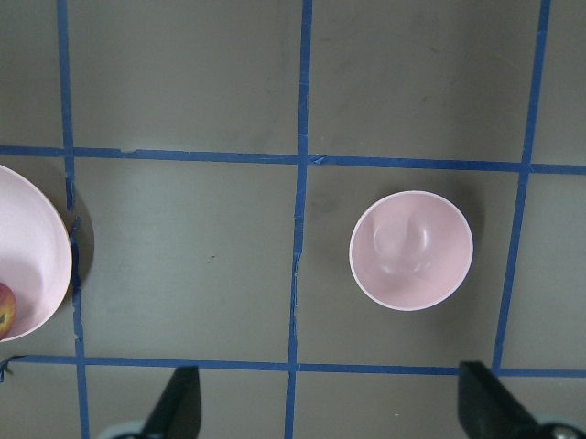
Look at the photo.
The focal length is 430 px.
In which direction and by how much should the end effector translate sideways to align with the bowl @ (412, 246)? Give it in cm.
Estimate: 11.3 centimetres to the right.
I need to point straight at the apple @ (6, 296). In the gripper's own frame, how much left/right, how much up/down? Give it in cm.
Shift 31.5 centimetres to the left and 5.0 centimetres down.
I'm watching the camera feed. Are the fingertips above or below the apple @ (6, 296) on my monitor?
In the frame, the fingertips are below the apple @ (6, 296).
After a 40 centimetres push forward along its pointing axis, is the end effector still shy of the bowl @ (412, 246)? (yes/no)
no
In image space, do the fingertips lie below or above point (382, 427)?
The fingertips appear above point (382, 427) in the image.
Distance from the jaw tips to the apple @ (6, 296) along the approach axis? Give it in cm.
The apple @ (6, 296) is 27.4 centimetres ahead.
